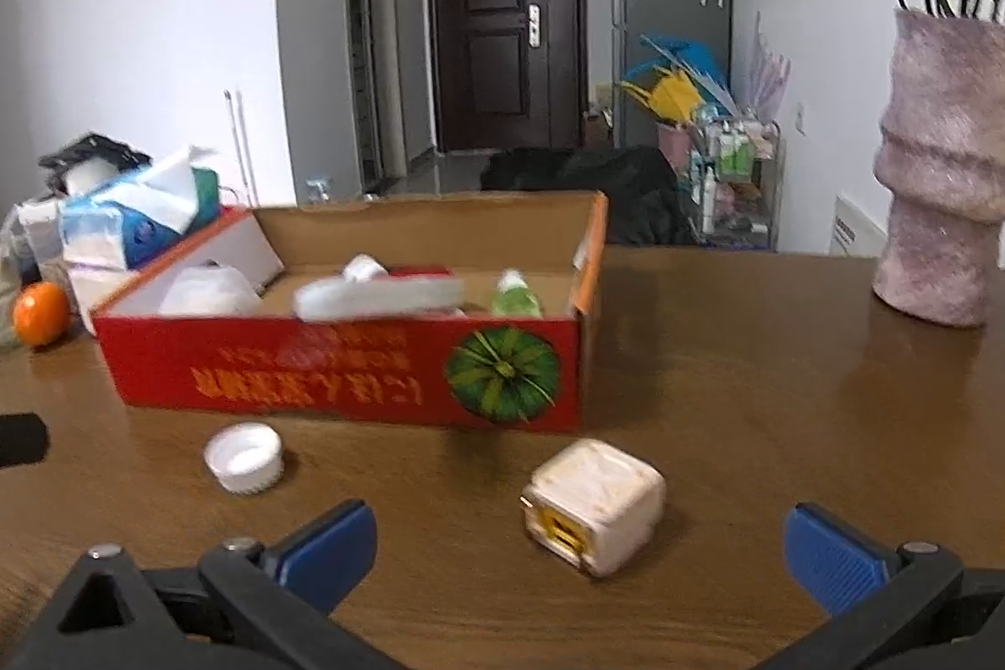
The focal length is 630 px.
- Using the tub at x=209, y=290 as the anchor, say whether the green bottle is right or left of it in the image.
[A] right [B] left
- A
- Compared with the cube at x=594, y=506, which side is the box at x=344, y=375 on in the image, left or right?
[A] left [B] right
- A
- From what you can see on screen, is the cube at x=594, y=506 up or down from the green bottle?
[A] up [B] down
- B
